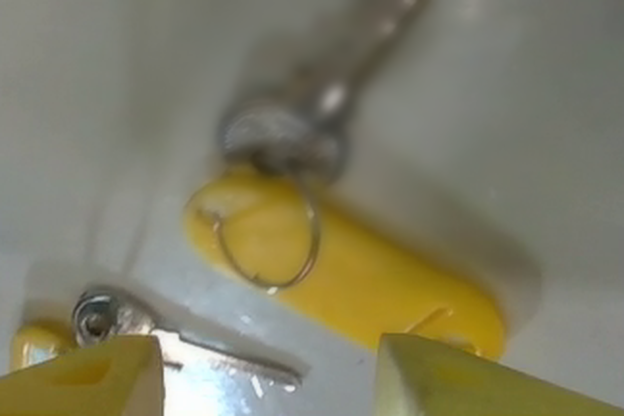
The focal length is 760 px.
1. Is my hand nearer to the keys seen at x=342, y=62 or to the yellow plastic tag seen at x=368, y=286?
Pretty sure it's the yellow plastic tag.
